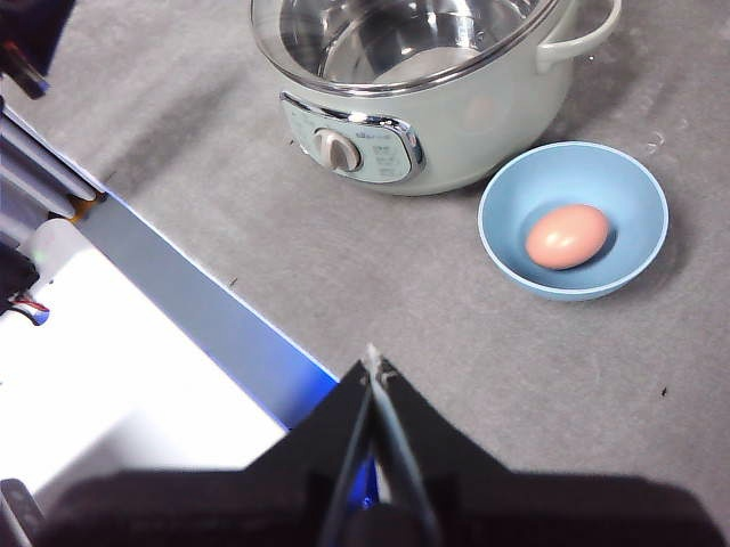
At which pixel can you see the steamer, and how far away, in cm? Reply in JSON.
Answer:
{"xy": [444, 127], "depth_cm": 35.3}

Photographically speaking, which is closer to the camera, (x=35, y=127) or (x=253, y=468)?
(x=253, y=468)

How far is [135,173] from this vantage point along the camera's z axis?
54.7cm

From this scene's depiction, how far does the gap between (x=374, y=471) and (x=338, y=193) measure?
0.358 m

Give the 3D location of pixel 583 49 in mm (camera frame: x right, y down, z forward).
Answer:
(134, -142, 330)

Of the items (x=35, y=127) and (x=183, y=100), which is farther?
(x=35, y=127)

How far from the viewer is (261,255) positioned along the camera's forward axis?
0.464 meters

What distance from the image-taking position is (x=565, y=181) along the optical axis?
0.390m

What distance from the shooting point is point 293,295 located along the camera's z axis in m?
0.437

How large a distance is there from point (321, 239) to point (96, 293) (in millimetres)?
226

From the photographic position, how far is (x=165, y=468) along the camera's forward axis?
1.321 ft

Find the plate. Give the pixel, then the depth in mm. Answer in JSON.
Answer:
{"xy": [507, 217], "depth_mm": 393}

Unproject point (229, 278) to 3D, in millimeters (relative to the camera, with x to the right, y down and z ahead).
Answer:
(-129, 6, 461)

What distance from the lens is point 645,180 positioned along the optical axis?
0.351 meters

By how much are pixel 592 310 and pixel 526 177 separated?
0.357ft

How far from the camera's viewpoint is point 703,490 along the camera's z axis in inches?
12.18

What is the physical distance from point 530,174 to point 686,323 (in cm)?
14.8

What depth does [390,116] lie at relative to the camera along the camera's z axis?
1.130ft

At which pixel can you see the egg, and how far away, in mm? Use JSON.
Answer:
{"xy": [567, 236], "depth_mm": 361}

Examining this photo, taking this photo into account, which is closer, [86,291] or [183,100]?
[86,291]
